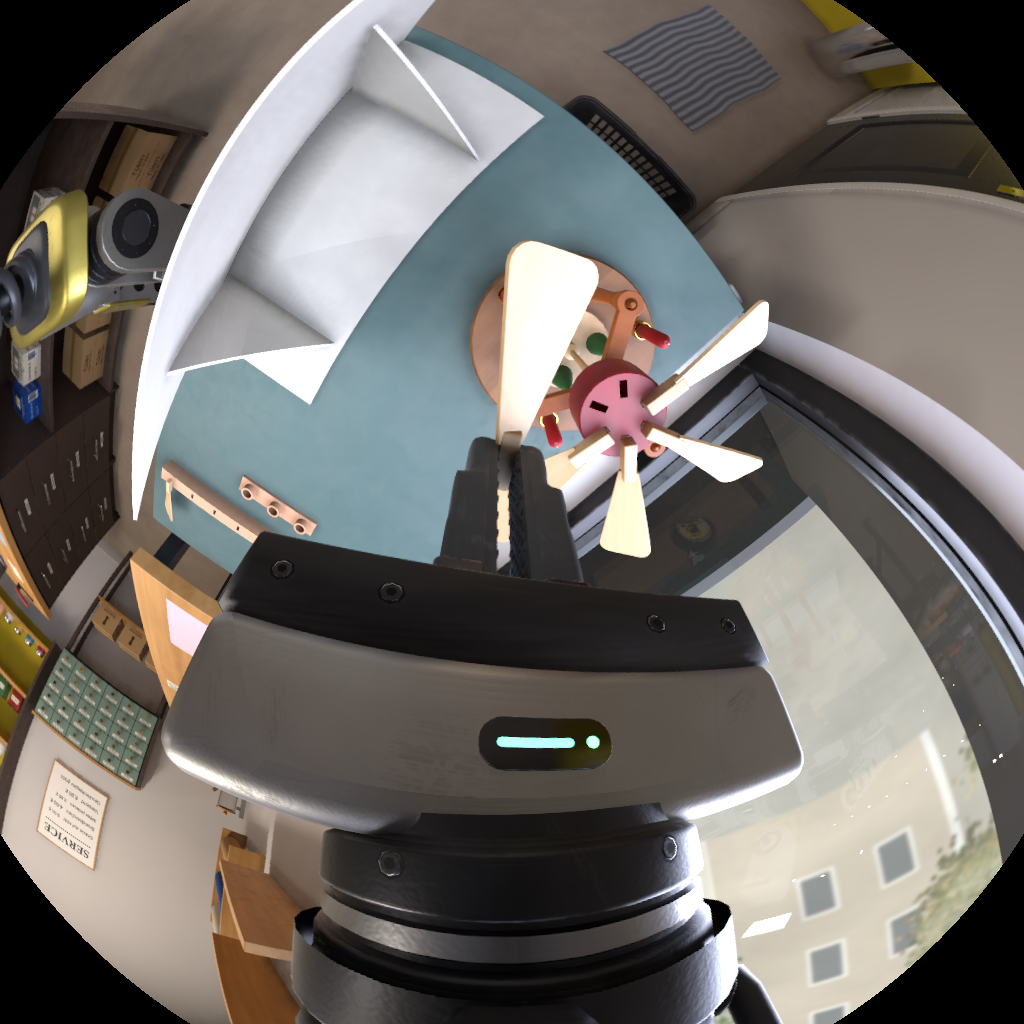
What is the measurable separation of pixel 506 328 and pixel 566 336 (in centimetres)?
2.6

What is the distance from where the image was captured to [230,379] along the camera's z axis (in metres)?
0.35

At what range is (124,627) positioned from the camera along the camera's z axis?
133.3cm

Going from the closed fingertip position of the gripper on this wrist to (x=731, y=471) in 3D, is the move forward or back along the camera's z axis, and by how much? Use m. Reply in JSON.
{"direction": "forward", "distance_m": 0.069}

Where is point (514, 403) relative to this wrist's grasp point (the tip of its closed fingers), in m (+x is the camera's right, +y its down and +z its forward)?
(0.004, -0.019, -0.022)

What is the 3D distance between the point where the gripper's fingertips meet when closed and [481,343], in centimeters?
24.6

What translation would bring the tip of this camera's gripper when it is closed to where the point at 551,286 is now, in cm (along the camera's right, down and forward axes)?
(1.7, -5.4, -4.7)

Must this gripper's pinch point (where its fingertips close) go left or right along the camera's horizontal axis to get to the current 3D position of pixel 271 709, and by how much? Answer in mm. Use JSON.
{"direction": "left", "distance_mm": 28}

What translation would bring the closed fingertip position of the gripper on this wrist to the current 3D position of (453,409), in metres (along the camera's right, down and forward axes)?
(-0.064, -0.098, 0.256)

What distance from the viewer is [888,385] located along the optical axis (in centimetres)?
22.0

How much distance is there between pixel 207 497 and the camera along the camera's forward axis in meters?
0.44

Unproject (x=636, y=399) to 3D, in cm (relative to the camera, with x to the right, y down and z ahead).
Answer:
(6.9, -6.2, 18.8)

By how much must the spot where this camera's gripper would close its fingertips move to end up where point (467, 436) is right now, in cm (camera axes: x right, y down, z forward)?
(-5.0, -7.0, 27.8)

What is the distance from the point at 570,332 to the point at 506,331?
2.8cm

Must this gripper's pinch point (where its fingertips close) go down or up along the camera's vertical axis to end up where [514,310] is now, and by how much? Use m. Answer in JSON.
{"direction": "up", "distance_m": 0.043}

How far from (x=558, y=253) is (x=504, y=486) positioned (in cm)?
9.3

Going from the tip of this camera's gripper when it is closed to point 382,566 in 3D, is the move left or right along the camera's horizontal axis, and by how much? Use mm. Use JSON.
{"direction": "left", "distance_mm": 20}

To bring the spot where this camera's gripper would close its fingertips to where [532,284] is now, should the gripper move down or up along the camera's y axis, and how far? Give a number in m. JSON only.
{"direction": "up", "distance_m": 0.051}

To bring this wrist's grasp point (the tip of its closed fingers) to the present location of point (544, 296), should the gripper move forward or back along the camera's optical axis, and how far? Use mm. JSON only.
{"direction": "back", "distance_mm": 46}

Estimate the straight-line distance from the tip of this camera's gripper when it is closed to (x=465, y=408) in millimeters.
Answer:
279
